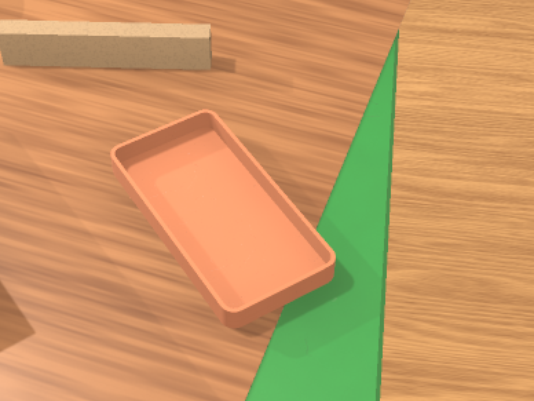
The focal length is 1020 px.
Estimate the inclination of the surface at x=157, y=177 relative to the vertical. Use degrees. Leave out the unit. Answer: 90
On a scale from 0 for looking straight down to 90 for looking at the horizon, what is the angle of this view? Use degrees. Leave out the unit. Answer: 42
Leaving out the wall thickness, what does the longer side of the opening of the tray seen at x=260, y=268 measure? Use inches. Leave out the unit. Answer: 4.2
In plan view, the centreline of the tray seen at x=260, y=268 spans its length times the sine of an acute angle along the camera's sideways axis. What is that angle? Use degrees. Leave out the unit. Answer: 33
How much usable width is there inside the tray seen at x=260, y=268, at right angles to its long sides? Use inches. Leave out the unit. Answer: 2.0
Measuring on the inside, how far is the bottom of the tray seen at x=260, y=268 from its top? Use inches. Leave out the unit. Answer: 0.4
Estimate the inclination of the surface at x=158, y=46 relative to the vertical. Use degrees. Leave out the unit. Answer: 0
